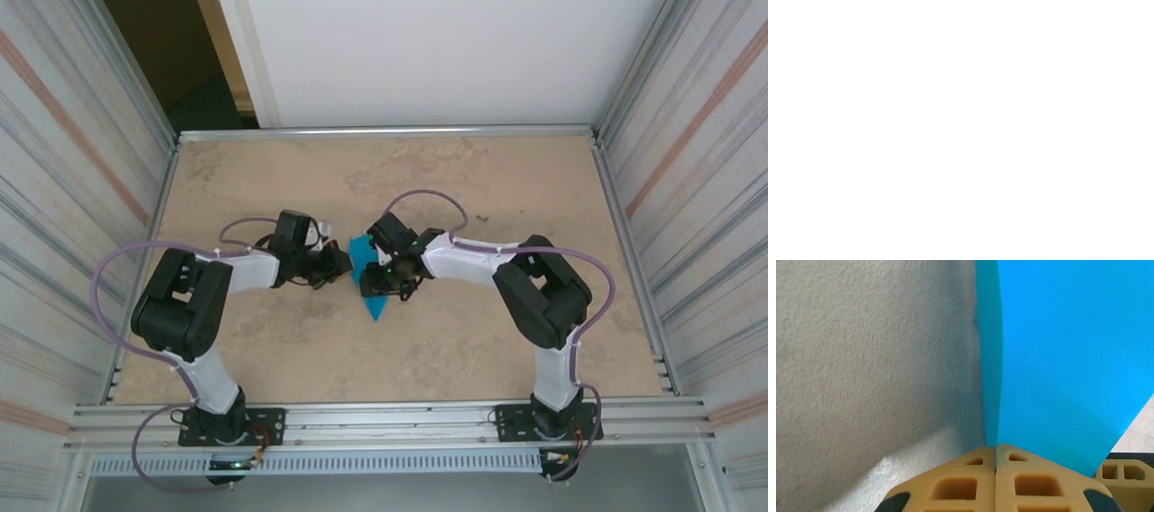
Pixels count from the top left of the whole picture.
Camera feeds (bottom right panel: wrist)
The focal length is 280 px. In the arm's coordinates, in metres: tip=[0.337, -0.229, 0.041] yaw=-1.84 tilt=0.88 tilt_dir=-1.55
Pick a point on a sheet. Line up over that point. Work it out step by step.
Sheet: pixel (1074, 343)
Going straight down, the gripper lands at: (946, 432)
Gap right in the image ≈ 0.034 m
Gap up in the image ≈ 0.036 m
Image right, in the arm's axes = (cos(yaw), sin(yaw)) = (cos(-1.84), sin(-1.84)) = (-0.266, -0.964)
Image up, in the arm's axes = (-sin(yaw), cos(yaw)) = (0.964, -0.266)
Move = gap right * image right + gap up * image up = 0.034 * (-0.266, -0.964) + 0.036 * (0.964, -0.266) = (0.026, -0.042) m
New position = tip + move = (0.337, -0.229) + (0.026, -0.042) = (0.363, -0.271) m
Length of the move = sqrt(0.026^2 + (-0.042)^2) = 0.049 m
Lined up to begin with (within 0.02 m)? 0.049 >= 0.02, so no
